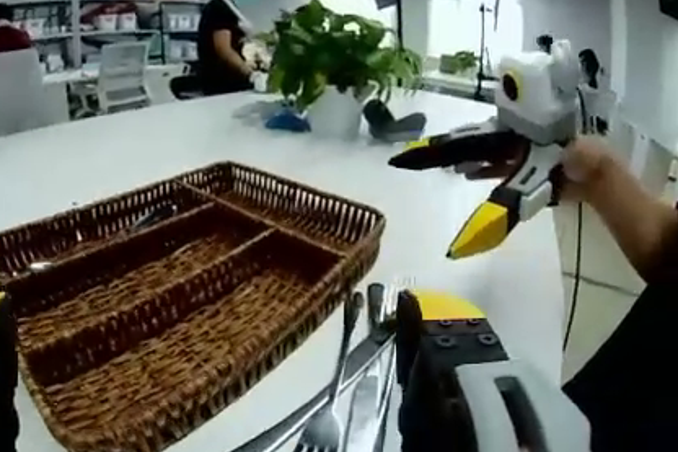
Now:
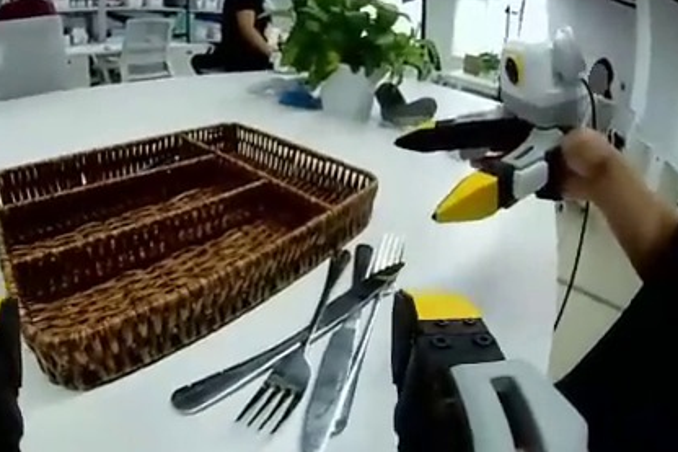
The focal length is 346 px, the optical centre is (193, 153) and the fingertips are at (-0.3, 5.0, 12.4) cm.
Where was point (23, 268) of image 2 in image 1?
[35, 355]
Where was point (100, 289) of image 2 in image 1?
[115, 363]
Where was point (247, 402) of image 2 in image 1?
out of view
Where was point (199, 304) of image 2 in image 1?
[227, 379]
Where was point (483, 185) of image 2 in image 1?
[494, 217]
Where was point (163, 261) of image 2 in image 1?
[177, 326]
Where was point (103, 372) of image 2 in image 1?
out of view
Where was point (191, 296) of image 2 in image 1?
[220, 375]
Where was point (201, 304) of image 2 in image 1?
[229, 379]
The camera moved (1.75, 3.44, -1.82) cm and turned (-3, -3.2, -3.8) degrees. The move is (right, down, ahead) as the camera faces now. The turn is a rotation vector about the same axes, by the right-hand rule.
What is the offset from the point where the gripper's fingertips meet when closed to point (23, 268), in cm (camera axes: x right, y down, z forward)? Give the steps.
Match in image 1: (35, 355)
Lens distortion: too large to triangulate
Depth by eye ≈ 20.8 cm
Right of the camera ≈ -11.7 cm
Down from the camera ≈ 7.9 cm
From the fingertips = (right, down, depth) - fingertips = (-11.7, 7.9, 20.8) - (-0.3, 5.0, 12.4) = (-11.4, 2.9, 8.4) cm
Would the fingertips close on that exact spot? no
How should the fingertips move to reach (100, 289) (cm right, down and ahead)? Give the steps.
Match in image 1: (115, 363)
Lens distortion: too large to triangulate
Depth by eye ≈ 24.3 cm
Right of the camera ≈ -7.2 cm
Down from the camera ≈ 10.4 cm
From the fingertips = (right, down, depth) - fingertips = (-7.2, 10.4, 24.3) - (-0.3, 5.0, 12.4) = (-6.9, 5.4, 11.9) cm
Would the fingertips close on that exact spot? no
